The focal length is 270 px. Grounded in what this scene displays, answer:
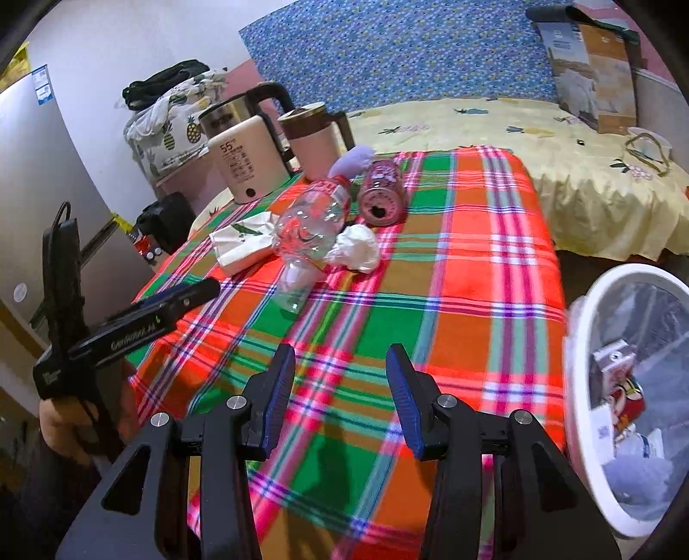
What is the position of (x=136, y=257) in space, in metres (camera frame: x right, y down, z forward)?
(-0.696, -0.100, 0.731)

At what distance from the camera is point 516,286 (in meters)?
0.174

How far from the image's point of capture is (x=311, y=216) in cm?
24.7

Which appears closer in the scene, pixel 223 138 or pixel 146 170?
pixel 223 138

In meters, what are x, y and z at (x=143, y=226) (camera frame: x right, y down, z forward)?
(-0.943, -0.293, 1.029)

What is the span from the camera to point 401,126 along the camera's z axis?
879 mm

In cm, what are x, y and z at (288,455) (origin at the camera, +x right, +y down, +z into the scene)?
(-3.0, 10.8, 14.3)

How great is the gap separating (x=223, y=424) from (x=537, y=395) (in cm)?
16.4

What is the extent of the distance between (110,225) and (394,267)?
3.021ft

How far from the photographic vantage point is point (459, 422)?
0.066m

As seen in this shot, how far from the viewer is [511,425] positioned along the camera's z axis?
62mm

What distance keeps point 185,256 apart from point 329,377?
0.374 meters

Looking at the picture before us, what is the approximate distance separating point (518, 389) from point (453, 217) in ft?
0.622

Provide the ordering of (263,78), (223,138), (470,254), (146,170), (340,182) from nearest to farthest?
(470,254), (340,182), (223,138), (146,170), (263,78)

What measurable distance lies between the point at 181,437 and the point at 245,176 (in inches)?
19.58

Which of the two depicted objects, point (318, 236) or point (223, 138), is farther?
point (223, 138)

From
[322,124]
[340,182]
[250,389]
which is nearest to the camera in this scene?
[250,389]

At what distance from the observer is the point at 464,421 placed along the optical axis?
0.219ft

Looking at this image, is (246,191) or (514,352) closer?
(514,352)

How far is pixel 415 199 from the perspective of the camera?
30.7cm

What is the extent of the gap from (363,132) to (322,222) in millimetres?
900

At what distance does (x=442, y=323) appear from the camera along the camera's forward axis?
0.584 ft

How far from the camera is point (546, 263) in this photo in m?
0.176
